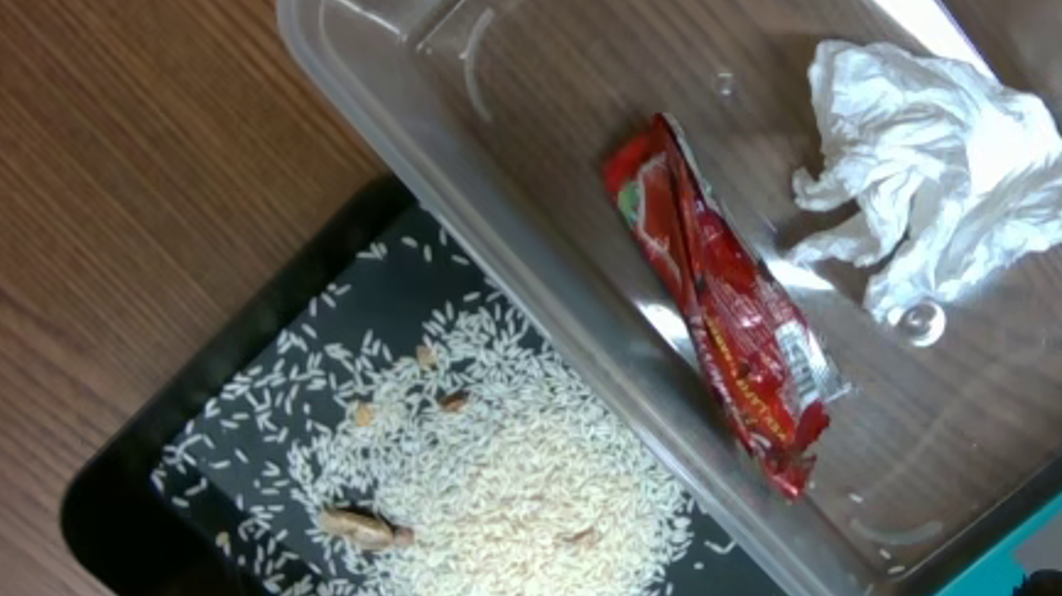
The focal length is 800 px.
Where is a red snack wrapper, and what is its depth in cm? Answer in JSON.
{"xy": [773, 378], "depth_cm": 28.4}
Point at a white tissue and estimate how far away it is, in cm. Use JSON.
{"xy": [977, 192], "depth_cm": 25.8}
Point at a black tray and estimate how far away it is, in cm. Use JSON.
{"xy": [136, 543], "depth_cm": 29.4}
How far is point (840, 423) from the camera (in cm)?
32.0
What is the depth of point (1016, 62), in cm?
29.1
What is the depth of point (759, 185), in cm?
29.7
